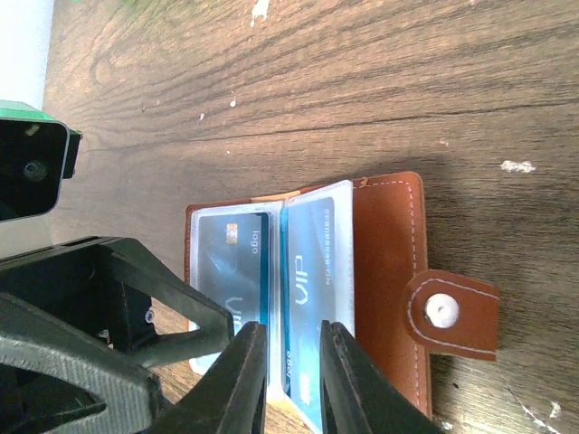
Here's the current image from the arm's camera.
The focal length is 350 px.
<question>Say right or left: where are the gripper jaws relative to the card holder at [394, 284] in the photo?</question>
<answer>left</answer>
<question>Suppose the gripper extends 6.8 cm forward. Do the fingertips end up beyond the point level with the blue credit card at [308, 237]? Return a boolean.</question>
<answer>true</answer>
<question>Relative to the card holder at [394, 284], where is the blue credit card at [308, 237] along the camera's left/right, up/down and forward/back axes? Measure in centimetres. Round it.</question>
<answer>left by 3, up by 1 and forward by 2</answer>
